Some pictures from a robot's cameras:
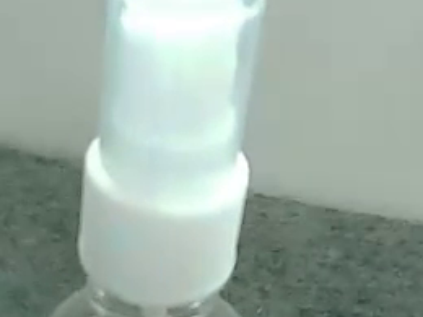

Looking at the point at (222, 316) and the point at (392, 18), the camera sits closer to the point at (222, 316).
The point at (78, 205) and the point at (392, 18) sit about 0.142 m from each other.
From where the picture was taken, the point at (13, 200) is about 0.300 m away.
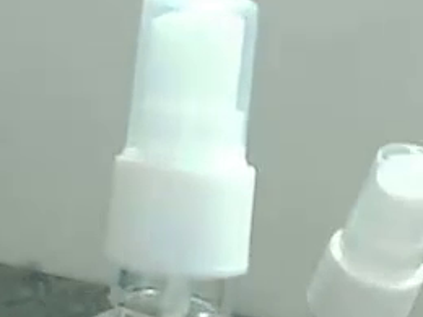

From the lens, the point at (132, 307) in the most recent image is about 0.106 m away.
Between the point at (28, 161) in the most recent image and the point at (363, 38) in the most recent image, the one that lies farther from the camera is the point at (28, 161) in the most recent image.
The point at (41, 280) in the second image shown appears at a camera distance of 0.402 m.
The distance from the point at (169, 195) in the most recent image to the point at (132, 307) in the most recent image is 0.018 m.
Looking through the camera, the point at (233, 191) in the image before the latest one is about 0.094 m away.
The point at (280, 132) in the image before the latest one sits 0.308 m from the camera.
